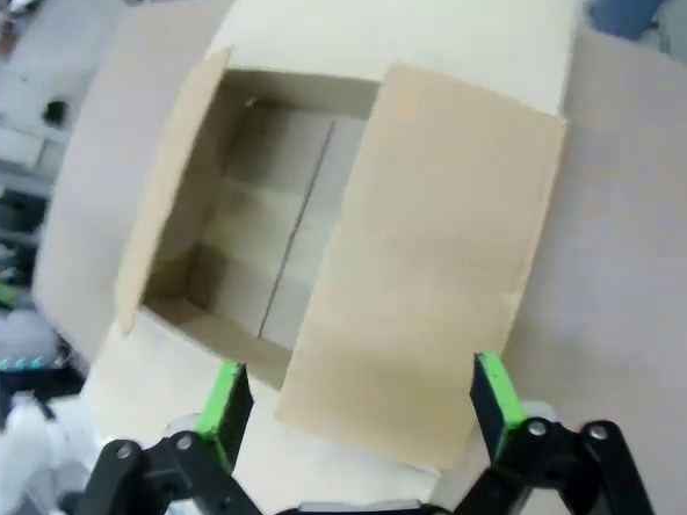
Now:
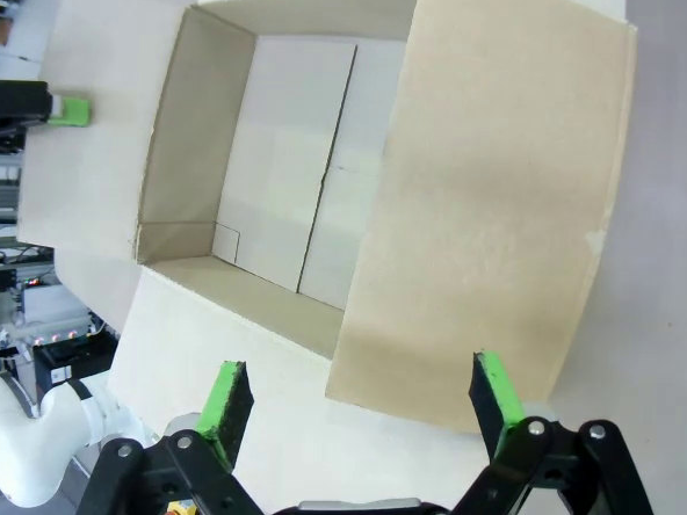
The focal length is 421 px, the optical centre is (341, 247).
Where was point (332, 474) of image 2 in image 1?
[277, 495]
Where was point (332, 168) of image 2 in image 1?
[301, 228]
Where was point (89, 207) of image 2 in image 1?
[82, 237]
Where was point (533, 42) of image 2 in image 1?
[470, 132]
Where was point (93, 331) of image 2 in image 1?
[58, 361]
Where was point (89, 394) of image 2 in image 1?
[55, 418]
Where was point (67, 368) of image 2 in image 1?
[31, 392]
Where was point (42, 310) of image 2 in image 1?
[10, 334]
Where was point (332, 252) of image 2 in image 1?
[294, 302]
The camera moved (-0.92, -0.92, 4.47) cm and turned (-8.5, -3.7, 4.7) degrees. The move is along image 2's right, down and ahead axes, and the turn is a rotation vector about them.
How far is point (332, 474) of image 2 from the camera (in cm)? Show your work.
Same point in image 1: (277, 495)
Lens distortion: too large to triangulate
Estimated depth: about 25.7 cm
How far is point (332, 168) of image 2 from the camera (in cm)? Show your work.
Same point in image 1: (301, 228)
Lens distortion: small
Without the rotation = (301, 228) rotated by (8.5, 3.7, -4.7) degrees = (324, 167)
Parallax in x = 324 - 332 = -8 px, too small to triangulate
Estimated depth: about 37.3 cm
